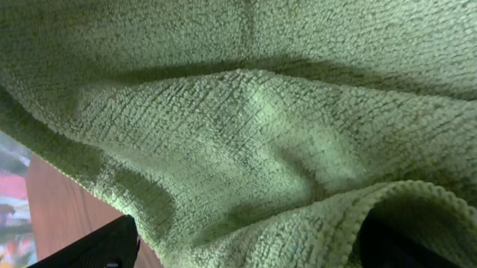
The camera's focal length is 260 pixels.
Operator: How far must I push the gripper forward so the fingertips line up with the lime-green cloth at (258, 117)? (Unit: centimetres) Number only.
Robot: 3.5
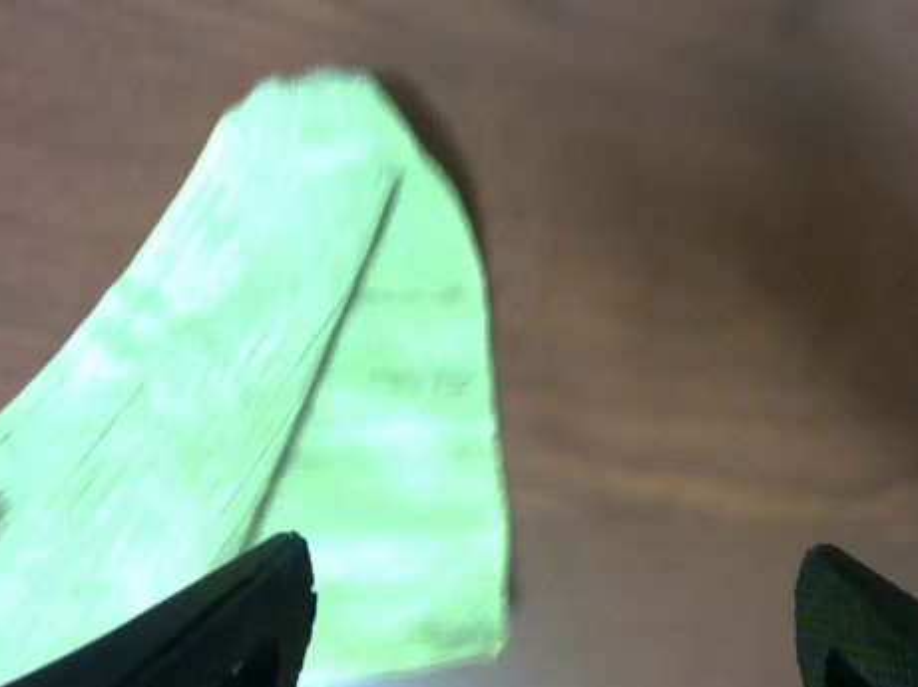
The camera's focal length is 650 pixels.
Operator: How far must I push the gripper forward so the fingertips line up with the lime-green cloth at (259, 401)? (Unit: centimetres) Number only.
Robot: 16.9
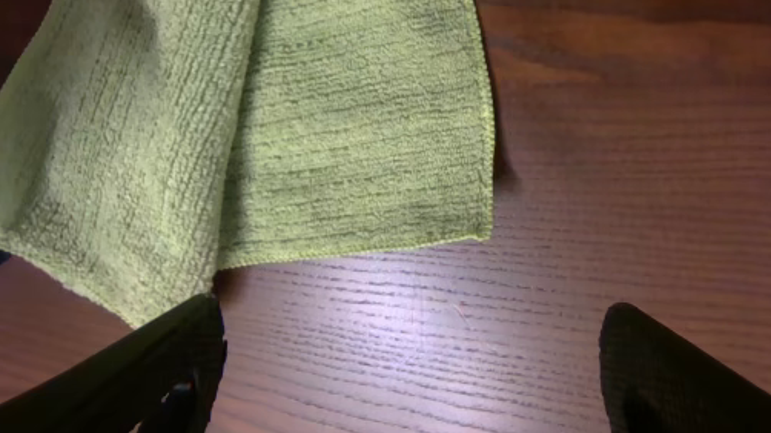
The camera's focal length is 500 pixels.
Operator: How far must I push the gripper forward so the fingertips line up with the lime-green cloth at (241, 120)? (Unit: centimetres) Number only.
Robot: 13.1
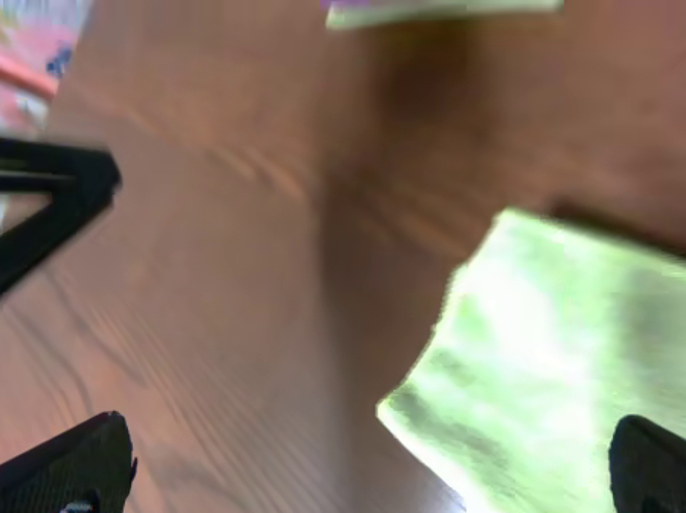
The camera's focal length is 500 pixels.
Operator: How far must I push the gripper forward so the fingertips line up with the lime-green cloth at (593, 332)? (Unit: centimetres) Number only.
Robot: 9.7
